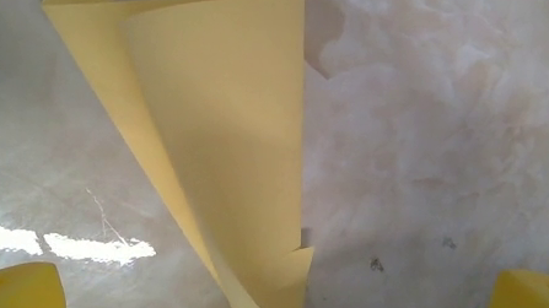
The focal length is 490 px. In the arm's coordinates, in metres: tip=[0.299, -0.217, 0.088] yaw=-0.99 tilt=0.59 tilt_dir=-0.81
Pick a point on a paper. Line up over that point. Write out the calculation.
Paper: pixel (195, 77)
Where the gripper would land: (147, 152)
Error right in the image ~ 0.016 m
Error up in the image ~ 0.023 m
Image right, in the arm's axes = (cos(yaw), sin(yaw)) = (cos(-0.99), sin(-0.99)) = (0.549, -0.836)
Image up, in the arm's axes = (-sin(yaw), cos(yaw)) = (0.836, 0.549)
Move = error right * image right + error up * image up = 0.016 * (0.549, -0.836) + 0.023 * (0.836, 0.549) = (0.028, -0.001) m
Target = tip + move = (0.299, -0.217) + (0.028, -0.001) = (0.327, -0.218) m
Distance to move = sqrt(0.028**2 + (-0.001)**2) = 0.028 m
Lined up to begin with (within 0.02 m)? 0.028 >= 0.02, so no
